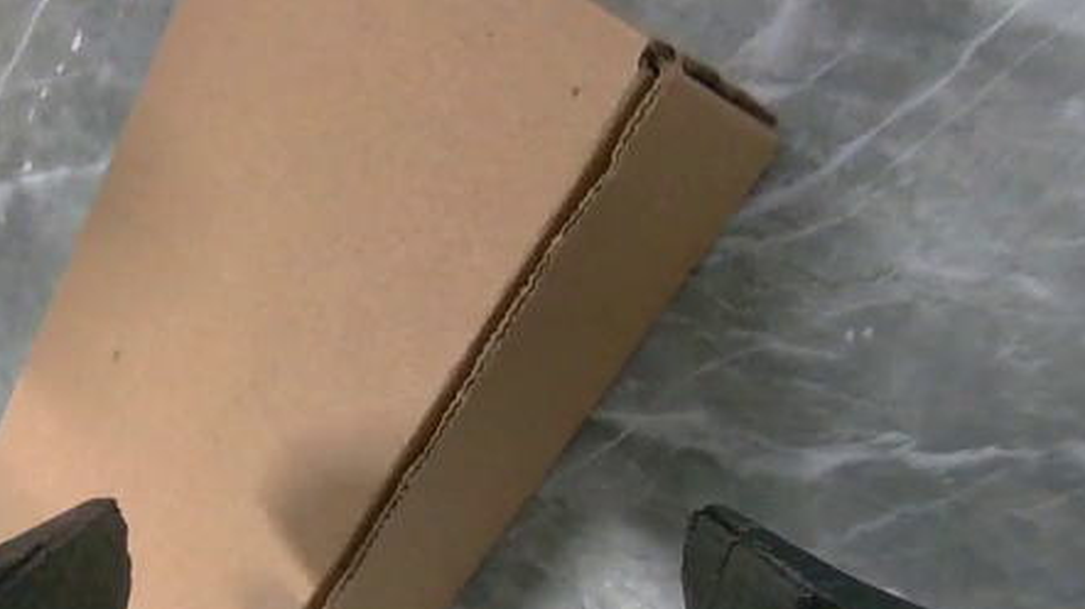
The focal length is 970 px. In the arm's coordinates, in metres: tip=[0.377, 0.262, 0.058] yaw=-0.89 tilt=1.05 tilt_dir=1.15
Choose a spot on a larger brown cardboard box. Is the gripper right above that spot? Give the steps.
Larger brown cardboard box: at (411, 190)
Where the gripper would land: (448, 508)
Gap right in the image ≈ 0.002 m
Gap up in the image ≈ 0.049 m
Image right, in the arm's axes = (cos(yaw), sin(yaw)) = (cos(-0.89), sin(-0.89)) = (0.629, -0.777)
Image up, in the arm's axes = (-sin(yaw), cos(yaw)) = (0.777, 0.629)
Move = gap right × image right + gap up × image up = 0.002 × (0.629, -0.777) + 0.049 × (0.777, 0.629) = (0.039, 0.029) m
Goal = tip + move = (0.377, 0.262) + (0.039, 0.029) = (0.416, 0.291) m
Distance to move = √(0.039² + 0.029²) = 0.049 m
Lined up (within 0.02 m)? 0.049 ≥ 0.02, so no
